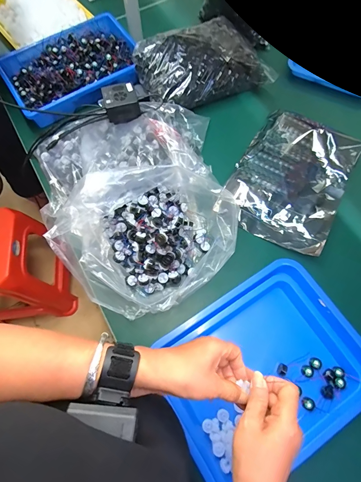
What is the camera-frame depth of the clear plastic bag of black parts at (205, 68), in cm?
74.8
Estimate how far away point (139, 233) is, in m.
0.467
